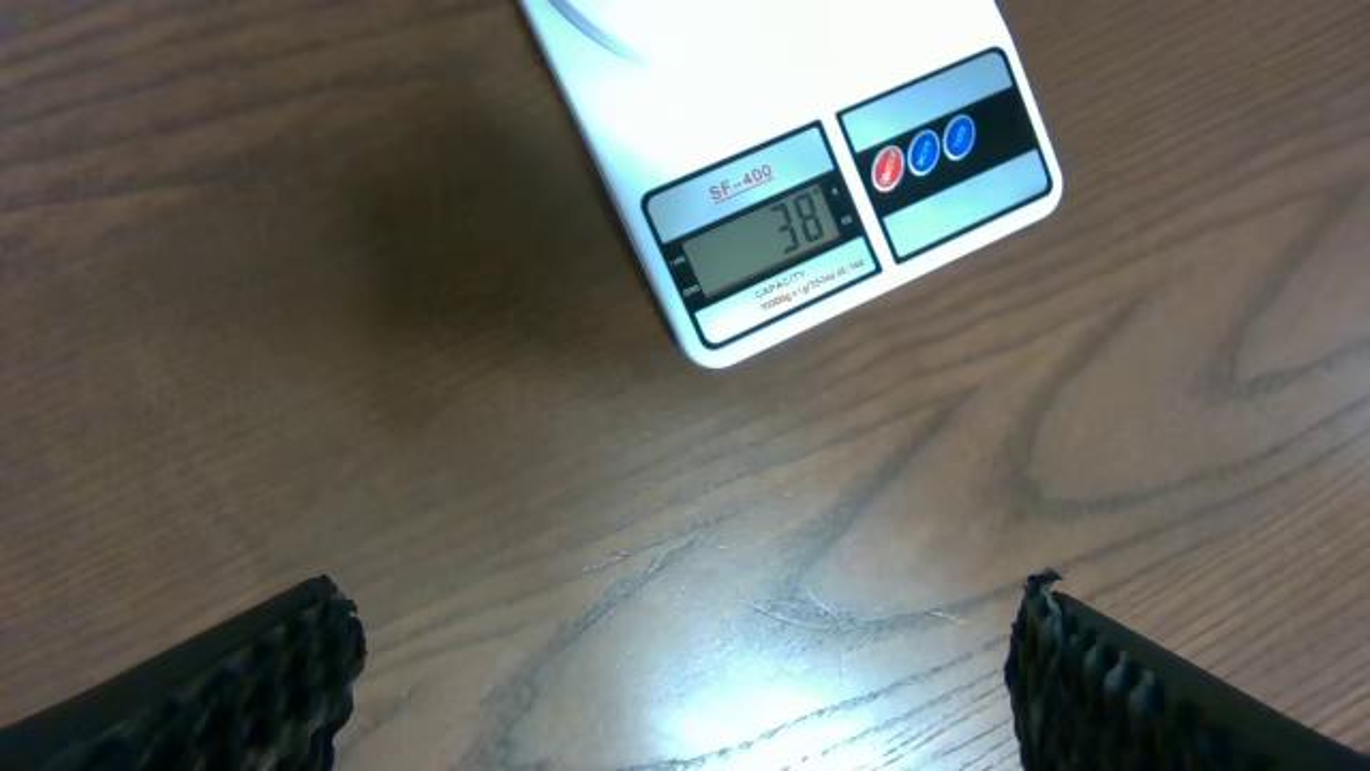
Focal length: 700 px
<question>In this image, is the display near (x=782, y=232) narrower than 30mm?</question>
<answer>yes</answer>
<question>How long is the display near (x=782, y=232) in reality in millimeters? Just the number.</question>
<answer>51</answer>
